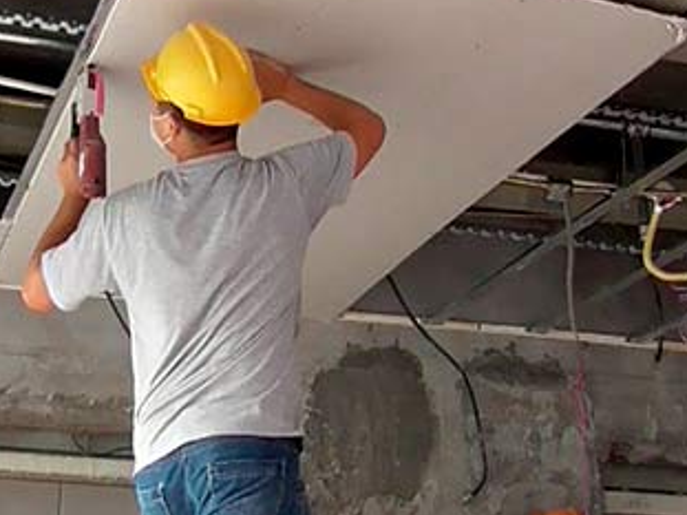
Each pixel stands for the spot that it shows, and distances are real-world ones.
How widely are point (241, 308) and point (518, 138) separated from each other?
35.1 inches

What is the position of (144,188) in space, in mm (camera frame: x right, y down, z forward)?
(-315, -109, 2238)

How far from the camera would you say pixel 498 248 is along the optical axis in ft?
13.0

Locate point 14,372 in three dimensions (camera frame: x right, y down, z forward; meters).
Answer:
(-0.84, 0.29, 3.61)

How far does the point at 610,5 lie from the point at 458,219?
51.9 inches

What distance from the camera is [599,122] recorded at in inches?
117

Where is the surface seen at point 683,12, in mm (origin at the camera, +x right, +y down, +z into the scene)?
(573, -413, 2375)

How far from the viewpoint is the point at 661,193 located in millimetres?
3197

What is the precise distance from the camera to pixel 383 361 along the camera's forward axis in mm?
3932

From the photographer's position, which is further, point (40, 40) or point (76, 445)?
point (76, 445)

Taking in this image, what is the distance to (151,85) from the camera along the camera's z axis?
227cm

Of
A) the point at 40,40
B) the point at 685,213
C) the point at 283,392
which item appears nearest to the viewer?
the point at 283,392

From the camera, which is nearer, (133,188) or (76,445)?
(133,188)

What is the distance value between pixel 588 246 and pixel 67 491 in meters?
1.51

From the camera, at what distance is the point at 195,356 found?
2.12m

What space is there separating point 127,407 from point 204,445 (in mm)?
1669

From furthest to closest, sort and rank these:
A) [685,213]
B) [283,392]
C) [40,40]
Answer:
[685,213]
[40,40]
[283,392]

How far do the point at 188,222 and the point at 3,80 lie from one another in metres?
0.67

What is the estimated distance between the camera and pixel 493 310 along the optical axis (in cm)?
401

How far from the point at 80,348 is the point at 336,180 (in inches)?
62.4

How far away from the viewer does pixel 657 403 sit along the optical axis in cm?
420

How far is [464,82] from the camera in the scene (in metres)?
2.57

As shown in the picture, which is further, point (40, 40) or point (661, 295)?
point (661, 295)
